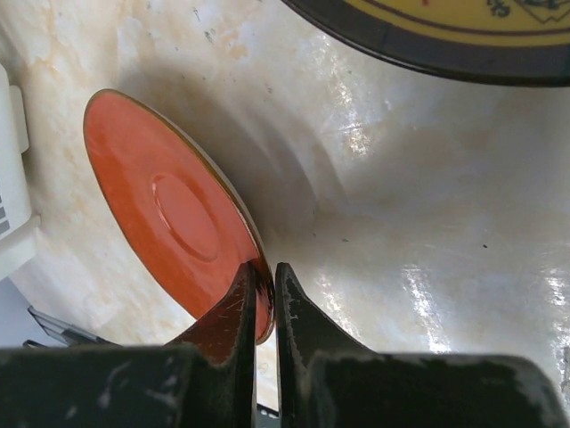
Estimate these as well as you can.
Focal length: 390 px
pixel (565, 330) z-depth (cm): 11
depth of pixel (77, 300) (cm): 45
pixel (20, 22) depth (cm): 18
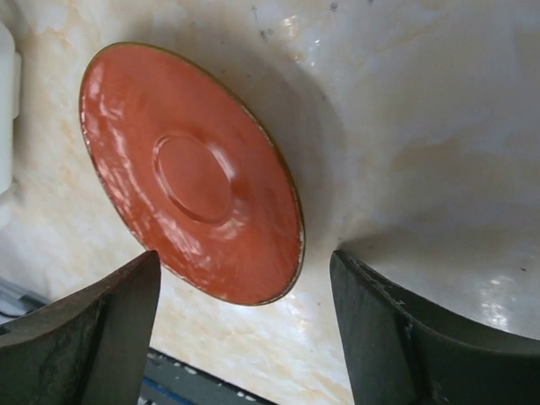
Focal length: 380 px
pixel (299, 114) z-depth (cm): 13
depth of pixel (257, 271) (cm): 16
pixel (275, 186) depth (cm): 12
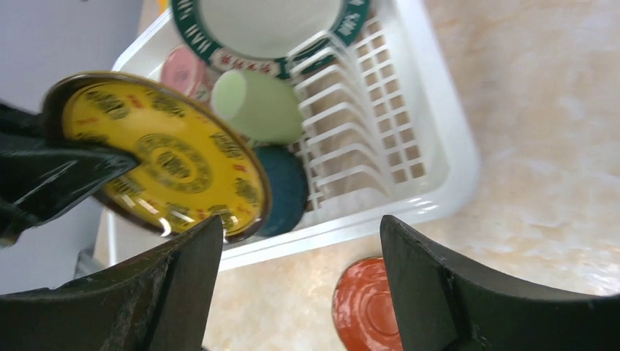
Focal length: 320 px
pixel (44, 84) z-depth (cm): 65
depth of pixel (354, 31) (cm): 36
pixel (297, 289) depth (cm): 41
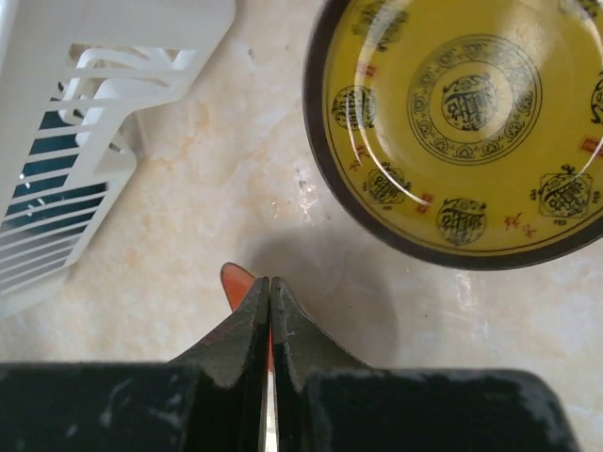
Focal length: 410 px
pixel (149, 285) z-depth (cm): 36
depth of pixel (578, 338) (cm): 19
pixel (460, 46) depth (cm): 18
